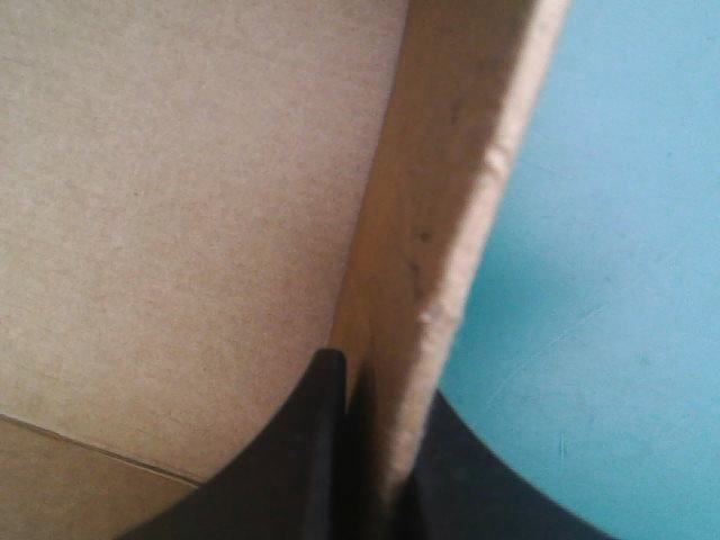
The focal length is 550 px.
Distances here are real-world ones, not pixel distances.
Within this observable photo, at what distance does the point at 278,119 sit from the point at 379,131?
3.1 cm

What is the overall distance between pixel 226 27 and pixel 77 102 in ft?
0.18

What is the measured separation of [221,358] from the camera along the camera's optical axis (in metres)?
0.18

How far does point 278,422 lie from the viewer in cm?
8.8

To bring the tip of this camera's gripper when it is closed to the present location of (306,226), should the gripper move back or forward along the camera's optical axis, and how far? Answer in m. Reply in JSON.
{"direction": "forward", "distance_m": 0.051}

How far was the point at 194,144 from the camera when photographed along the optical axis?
174 mm

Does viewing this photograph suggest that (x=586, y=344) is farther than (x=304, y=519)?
Yes

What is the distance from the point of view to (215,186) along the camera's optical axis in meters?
0.17

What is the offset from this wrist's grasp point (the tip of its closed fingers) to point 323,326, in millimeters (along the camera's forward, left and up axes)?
(55, 13, 6)

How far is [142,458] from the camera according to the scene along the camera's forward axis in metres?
0.19

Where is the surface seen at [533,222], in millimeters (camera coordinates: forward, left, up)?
(167, -52, 7)

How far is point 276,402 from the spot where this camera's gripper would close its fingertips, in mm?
69

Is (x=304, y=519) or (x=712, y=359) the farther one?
(x=712, y=359)

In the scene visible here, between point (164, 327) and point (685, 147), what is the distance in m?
0.17

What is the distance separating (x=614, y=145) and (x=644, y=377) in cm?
7.0

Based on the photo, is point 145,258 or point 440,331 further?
point 145,258

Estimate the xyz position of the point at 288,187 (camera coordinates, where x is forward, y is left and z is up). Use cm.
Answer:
(17.2, 2.2, 1.8)

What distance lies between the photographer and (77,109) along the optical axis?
0.18 metres

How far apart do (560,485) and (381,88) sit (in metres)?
0.14

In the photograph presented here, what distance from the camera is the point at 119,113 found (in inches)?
6.93

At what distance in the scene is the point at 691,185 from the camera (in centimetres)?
15.9

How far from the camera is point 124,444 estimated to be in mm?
194

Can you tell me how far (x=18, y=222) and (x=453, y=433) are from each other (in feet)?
0.55

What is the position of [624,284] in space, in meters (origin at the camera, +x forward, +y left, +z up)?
(0.166, -0.079, -0.012)

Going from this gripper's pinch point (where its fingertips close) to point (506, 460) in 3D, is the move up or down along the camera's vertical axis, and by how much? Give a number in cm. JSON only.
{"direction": "down", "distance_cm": 3.7}
